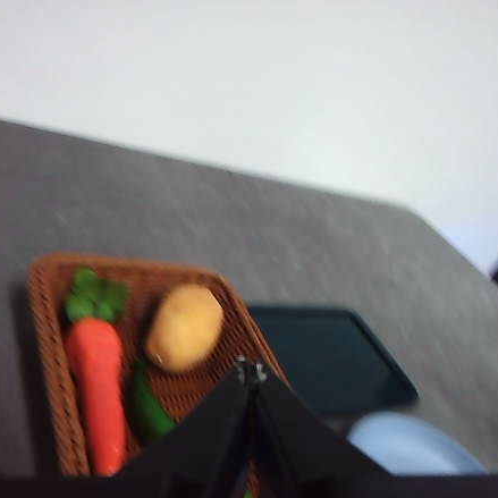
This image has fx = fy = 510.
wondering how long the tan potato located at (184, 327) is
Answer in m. Approx. 0.09 m
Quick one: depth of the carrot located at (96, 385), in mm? Approx. 378 mm
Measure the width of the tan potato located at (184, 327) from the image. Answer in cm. Approx. 6 cm
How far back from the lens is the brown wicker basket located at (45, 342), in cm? Approx. 36 cm
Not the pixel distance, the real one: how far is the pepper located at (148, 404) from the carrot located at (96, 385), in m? Approx. 0.04 m
